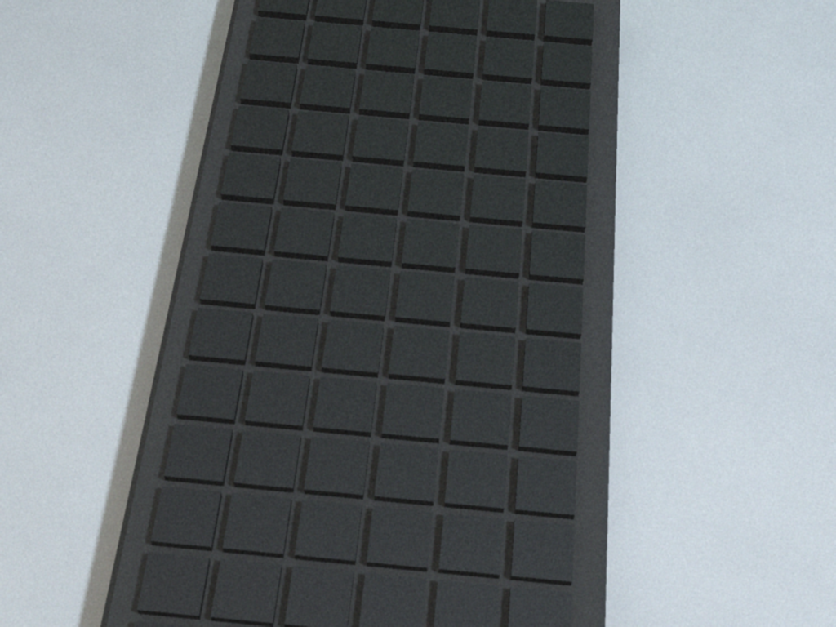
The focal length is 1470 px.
Range to the keyboard located at 388,327 in cm?
42.8 centimetres.
Tell me the distance from the viewpoint to the point at 541,289. (Unit: cm)
43.3 centimetres.
Depth reading at the point at 628,282 in cm?
45.5 centimetres.
How far from the camera would you say the point at 815,504 is in cm?
41.7 centimetres.
Tell me the distance from the viewpoint to the point at 574,83. (Unit: cm)
47.6 centimetres.
What's the depth to the point at 652,362 in cm?
44.1 centimetres.
